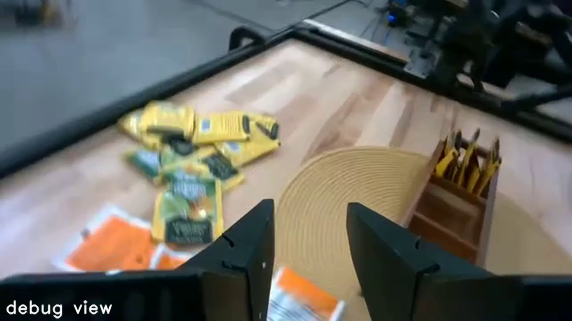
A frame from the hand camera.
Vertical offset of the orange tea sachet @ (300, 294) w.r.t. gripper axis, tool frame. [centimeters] down by 13.3 cm
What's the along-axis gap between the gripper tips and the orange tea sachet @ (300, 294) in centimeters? roughly 9.6 cm
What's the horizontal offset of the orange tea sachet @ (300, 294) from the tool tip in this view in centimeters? left by 0.1 cm
